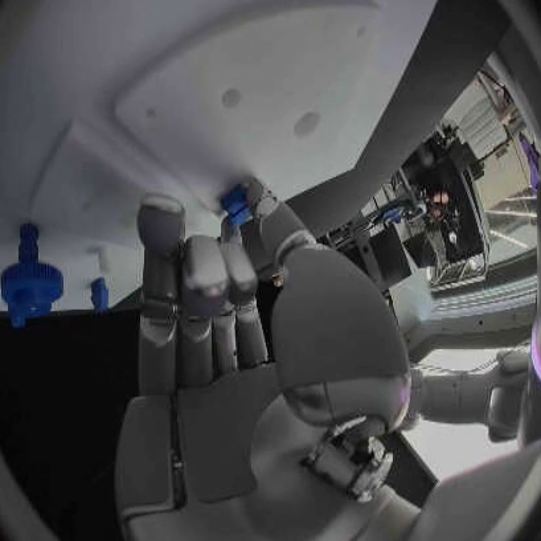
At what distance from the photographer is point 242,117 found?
72 mm

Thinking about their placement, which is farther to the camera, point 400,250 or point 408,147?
point 400,250

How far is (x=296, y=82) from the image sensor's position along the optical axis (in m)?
0.06

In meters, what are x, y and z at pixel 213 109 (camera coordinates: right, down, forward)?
(-0.024, -0.055, 0.061)

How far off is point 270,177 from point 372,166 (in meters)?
0.18

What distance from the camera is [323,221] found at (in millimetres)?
399

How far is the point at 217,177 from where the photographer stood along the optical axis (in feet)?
0.35

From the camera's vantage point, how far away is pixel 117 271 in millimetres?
146

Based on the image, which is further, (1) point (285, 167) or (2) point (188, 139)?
(1) point (285, 167)

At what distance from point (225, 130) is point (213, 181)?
38 millimetres

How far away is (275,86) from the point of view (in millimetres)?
63

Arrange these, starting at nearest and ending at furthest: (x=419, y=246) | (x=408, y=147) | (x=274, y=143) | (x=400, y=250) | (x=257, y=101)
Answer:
(x=257, y=101) < (x=274, y=143) < (x=408, y=147) < (x=400, y=250) < (x=419, y=246)

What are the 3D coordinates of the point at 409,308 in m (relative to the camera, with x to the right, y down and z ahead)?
(2.379, 0.549, 2.495)

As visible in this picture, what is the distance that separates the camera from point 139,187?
7.9 cm

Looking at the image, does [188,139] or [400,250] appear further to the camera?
[400,250]

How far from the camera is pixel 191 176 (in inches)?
3.69

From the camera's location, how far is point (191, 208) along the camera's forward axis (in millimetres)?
123

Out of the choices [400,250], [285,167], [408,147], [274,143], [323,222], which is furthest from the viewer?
[400,250]

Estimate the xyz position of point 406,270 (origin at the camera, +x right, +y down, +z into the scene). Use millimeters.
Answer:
(876, 8, 952)

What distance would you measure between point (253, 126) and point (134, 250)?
133 millimetres

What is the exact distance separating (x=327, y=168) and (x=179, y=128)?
14.6 centimetres

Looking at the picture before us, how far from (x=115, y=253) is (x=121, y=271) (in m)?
0.04

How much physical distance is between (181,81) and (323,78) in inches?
2.61
